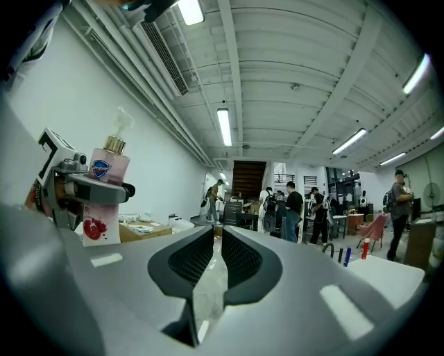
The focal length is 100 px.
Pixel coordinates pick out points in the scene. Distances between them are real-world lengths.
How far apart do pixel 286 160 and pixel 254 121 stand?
1914 millimetres

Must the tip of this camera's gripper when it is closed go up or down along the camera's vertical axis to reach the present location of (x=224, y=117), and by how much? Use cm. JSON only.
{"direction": "up", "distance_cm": 106.0}

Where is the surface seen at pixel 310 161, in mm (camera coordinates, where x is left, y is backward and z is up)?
(-3100, -2984, 543)

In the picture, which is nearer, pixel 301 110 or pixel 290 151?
pixel 301 110

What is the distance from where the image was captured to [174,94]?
1.37m

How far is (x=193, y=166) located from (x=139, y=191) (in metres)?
2.10

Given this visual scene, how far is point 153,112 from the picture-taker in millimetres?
1669

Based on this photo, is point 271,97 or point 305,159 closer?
point 271,97

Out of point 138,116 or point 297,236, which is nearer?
point 138,116

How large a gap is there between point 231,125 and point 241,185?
272.1 cm

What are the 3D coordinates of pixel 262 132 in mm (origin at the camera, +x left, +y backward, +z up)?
(-1052, -2382, 1103)

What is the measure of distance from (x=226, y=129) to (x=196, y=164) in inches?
85.08

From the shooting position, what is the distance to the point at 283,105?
1523 millimetres

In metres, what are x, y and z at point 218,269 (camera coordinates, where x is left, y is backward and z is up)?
(0.034, -1.323, -1.407)

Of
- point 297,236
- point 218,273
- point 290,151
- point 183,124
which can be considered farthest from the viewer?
point 290,151

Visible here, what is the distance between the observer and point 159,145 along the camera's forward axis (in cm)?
203.3

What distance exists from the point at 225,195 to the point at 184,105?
3.96 metres

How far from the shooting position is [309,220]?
2.91m

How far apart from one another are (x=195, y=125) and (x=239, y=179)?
280.4 cm

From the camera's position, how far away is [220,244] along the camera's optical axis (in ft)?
7.58

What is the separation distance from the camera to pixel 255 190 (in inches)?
170.78

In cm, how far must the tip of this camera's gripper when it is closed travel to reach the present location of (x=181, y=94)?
187.1

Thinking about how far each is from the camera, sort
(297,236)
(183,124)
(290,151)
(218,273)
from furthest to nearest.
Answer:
(290,151), (297,236), (183,124), (218,273)

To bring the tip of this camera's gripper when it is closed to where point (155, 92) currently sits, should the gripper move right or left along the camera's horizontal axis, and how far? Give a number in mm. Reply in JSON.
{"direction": "left", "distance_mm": 1058}

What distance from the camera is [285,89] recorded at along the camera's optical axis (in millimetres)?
1201

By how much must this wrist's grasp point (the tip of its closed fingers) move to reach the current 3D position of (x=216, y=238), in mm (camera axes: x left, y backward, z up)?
(92, -2568, -1634)

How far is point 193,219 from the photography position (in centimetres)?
351.3
